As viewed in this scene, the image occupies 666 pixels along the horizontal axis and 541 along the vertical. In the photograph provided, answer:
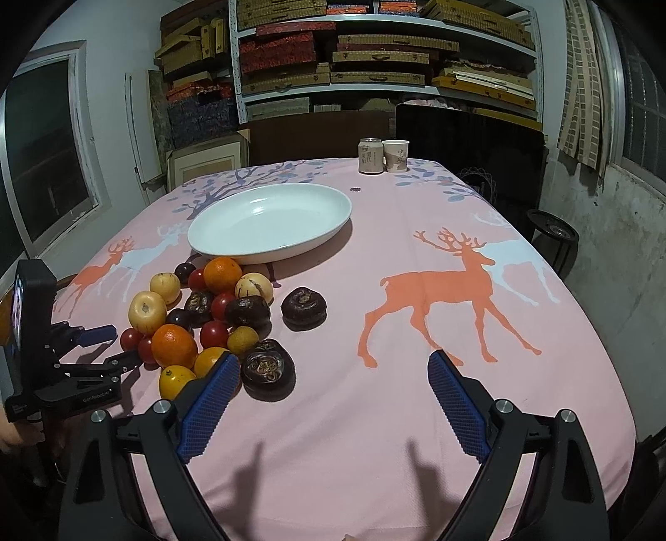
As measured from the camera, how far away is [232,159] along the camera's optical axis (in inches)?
52.98

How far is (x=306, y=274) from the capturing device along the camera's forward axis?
0.30 meters

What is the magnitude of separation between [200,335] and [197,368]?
4.7 centimetres

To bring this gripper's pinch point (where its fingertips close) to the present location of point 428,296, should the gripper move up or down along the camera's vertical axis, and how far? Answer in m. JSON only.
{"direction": "up", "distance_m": 0.024}

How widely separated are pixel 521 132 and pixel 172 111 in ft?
7.58

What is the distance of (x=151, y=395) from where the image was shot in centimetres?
17.2

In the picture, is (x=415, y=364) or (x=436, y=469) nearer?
(x=436, y=469)

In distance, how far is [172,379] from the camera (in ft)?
0.50

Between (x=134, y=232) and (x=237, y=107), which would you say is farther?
(x=237, y=107)

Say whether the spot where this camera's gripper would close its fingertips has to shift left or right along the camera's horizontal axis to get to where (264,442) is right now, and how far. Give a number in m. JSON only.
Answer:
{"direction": "left", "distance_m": 0.051}

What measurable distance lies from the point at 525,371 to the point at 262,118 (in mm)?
1680

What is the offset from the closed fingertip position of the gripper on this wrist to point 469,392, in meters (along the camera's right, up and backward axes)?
(0.046, -0.002, 0.054)

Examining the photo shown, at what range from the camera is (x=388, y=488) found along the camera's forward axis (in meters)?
0.12

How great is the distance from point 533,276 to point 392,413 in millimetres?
255

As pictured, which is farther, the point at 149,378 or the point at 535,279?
the point at 535,279

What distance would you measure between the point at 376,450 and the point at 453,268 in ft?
0.76

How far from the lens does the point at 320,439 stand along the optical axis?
0.15 m

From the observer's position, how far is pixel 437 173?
23.32 inches

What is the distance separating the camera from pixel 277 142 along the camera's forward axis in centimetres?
132.8

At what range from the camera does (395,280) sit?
28.1 cm

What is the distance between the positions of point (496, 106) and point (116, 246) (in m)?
1.85

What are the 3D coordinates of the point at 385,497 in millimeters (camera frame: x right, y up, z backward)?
(31, -133, -116)

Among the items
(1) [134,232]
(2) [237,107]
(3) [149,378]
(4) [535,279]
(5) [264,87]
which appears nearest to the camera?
(3) [149,378]

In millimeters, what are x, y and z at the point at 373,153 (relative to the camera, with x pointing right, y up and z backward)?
(96, 326, -577)

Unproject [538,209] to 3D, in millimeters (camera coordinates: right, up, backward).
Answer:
(1395, 512, -1289)

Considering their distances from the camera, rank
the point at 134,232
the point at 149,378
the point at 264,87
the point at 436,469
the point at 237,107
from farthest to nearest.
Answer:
1. the point at 237,107
2. the point at 264,87
3. the point at 134,232
4. the point at 149,378
5. the point at 436,469

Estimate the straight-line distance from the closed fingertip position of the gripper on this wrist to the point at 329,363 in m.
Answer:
0.08
